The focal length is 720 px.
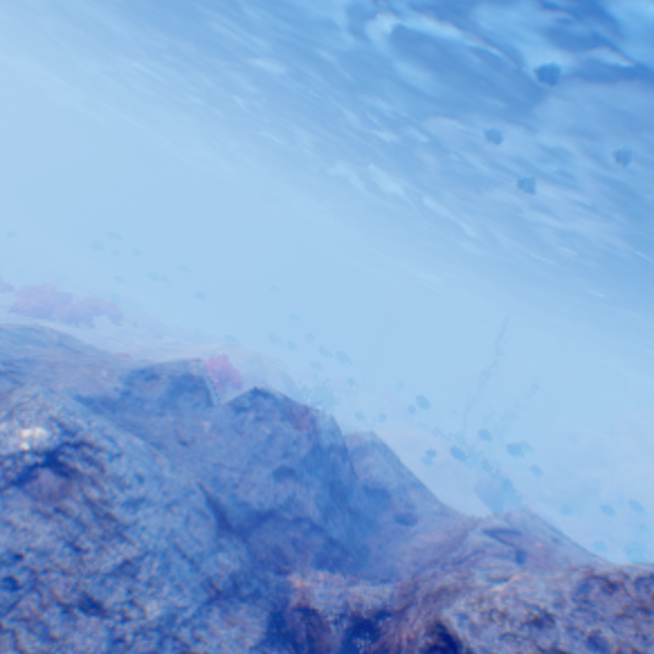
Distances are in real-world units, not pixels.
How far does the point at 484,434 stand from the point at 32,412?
1873cm

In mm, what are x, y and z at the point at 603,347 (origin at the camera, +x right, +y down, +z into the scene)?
(21137, 1506, 54112)

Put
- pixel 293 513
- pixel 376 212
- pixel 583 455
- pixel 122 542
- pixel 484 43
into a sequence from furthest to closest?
pixel 376 212, pixel 583 455, pixel 484 43, pixel 293 513, pixel 122 542

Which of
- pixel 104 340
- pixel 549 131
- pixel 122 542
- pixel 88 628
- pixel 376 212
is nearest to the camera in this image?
pixel 88 628

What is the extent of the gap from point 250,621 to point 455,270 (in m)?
48.4

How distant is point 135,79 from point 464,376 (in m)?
35.7

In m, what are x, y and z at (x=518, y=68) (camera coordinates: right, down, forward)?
(4.49, -6.06, 16.53)

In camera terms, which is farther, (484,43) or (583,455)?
(583,455)

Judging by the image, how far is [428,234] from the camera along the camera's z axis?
145ft

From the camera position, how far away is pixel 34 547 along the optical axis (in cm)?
685

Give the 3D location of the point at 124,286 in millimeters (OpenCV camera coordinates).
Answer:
(-16723, -3420, 60415)

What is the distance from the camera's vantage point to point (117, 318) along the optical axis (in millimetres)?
28100

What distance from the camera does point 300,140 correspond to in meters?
35.9

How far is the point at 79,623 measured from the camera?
21.1 feet

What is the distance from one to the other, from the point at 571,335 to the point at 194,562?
53.9m

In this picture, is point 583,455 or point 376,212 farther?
point 376,212

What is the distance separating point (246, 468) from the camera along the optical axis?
9933mm

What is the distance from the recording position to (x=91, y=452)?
24.4 ft

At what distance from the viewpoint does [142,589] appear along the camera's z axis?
21.8 feet

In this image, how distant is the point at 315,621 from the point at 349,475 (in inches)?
179

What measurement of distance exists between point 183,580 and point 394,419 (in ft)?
124

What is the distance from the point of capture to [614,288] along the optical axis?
1317 inches

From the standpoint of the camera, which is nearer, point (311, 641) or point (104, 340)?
point (311, 641)
